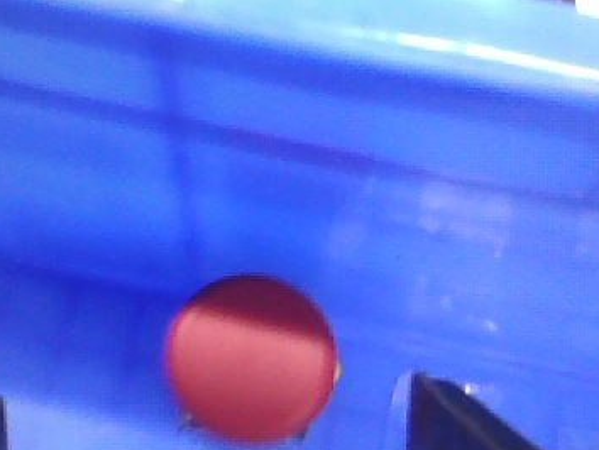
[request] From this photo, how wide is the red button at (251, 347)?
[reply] Best guess: 0.037 m.
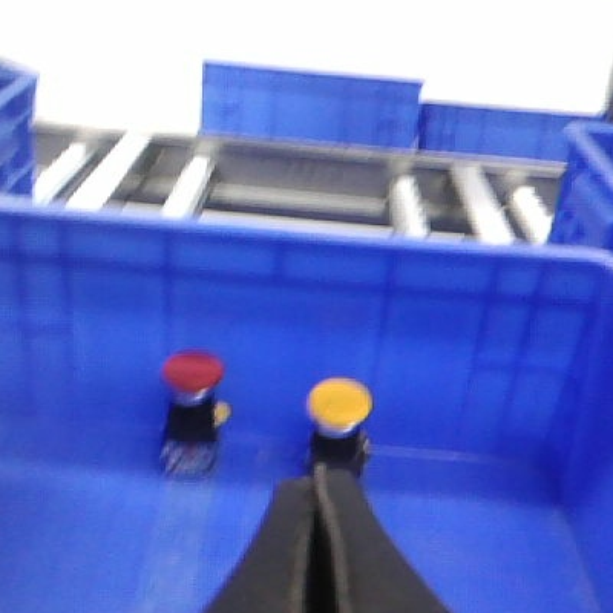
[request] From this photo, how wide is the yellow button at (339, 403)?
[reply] Best guess: 0.037 m.
